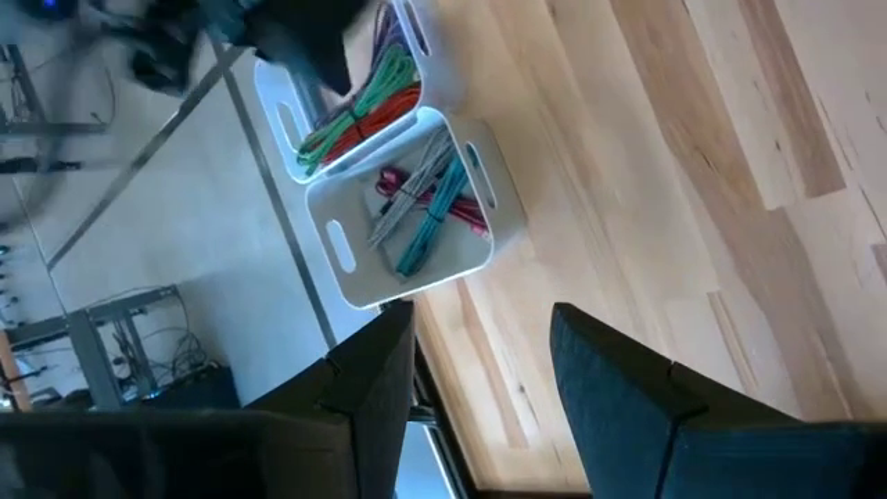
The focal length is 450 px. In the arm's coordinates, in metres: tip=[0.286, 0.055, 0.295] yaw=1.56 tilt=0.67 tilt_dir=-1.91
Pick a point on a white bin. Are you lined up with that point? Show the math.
White bin: at (343, 200)
Where the gripper would land if it went straight down: (693, 232)
Offset right in the image ≈ -0.336 m
Offset up in the image ≈ 0.019 m
Image right, in the arm's axes = (cos(yaw), sin(yaw)) = (cos(1.56), sin(1.56)) = (0.011, 1.000)
Image up, in the arm's axes = (-sin(yaw), cos(yaw)) = (-1.000, 0.011)
Move = offset right × image right + offset up × image up = -0.336 × (0.011, 1.000) + 0.019 × (-1.000, 0.011) = (-0.023, -0.336) m
New position = tip + move = (0.286, 0.055) + (-0.023, -0.336) = (0.263, -0.281) m
Length of the move = √((-0.023)² + (-0.336)²) = 0.337 m
Lined up (within 0.02 m)? 0.337 ≥ 0.02, so no
